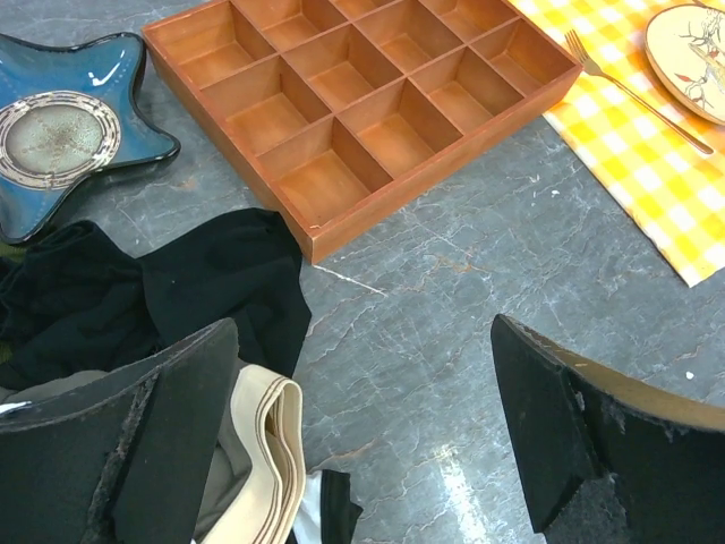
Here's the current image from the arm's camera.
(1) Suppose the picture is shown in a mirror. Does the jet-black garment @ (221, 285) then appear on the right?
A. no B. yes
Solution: B
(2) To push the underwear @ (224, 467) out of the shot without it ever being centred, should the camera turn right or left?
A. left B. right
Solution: B
